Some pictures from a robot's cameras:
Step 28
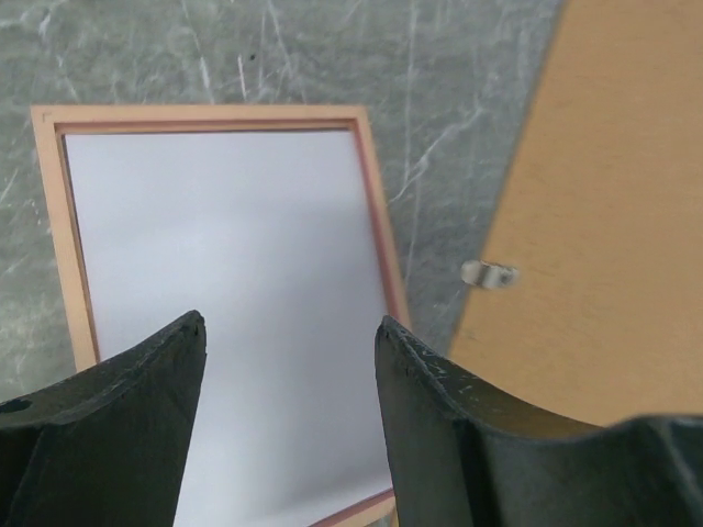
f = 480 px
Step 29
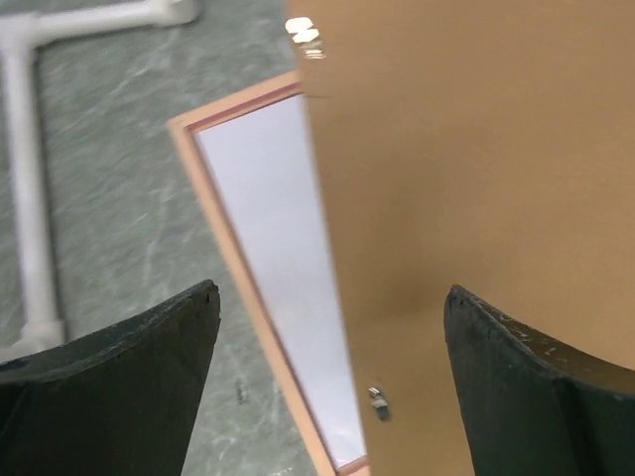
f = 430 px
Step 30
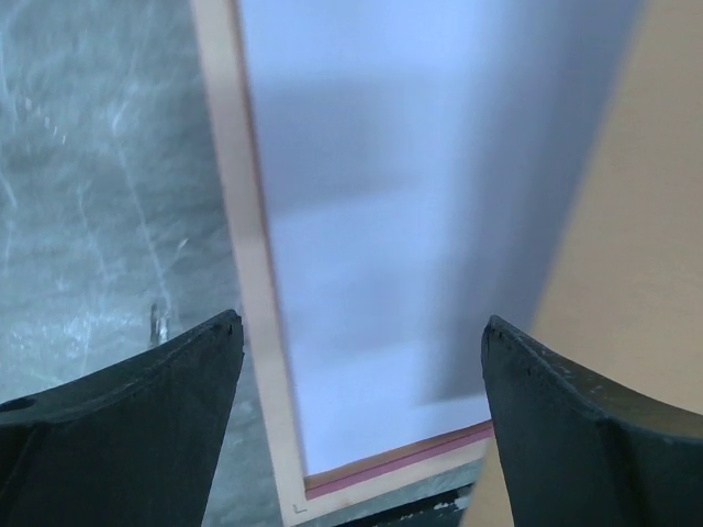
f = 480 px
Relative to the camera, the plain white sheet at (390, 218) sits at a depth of 10.6 inches.
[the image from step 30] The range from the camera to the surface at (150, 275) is 9.4 inches.
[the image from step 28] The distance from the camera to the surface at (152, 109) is 16.5 inches.
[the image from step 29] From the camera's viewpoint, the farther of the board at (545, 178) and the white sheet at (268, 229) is the white sheet.
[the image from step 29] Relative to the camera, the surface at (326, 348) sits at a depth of 18.2 inches.
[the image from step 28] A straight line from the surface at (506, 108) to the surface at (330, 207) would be 13.8 inches long.
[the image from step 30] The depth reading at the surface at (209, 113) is 8.9 inches.
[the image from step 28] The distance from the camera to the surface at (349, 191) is 21.3 inches.
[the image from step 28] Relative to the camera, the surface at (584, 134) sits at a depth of 5.4 inches.
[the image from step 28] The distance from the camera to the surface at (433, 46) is 25.4 inches.
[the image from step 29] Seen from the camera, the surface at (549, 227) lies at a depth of 9.2 inches.
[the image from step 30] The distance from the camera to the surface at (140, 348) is 9.7 inches.
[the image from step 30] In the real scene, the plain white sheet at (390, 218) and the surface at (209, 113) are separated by 4.3 inches, point to point.
